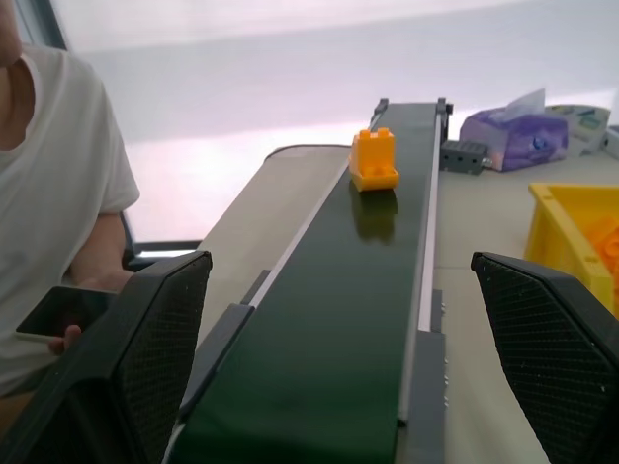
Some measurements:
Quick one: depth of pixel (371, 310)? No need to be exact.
191 millimetres
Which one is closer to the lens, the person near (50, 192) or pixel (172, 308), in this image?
pixel (172, 308)
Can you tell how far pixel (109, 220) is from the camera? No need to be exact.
687 millimetres
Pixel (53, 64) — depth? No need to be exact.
560 millimetres
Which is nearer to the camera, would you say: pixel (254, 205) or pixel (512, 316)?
pixel (512, 316)
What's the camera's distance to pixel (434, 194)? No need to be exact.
319 millimetres
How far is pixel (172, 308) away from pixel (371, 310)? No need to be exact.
131 millimetres
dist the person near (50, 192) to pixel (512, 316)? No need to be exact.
635 millimetres
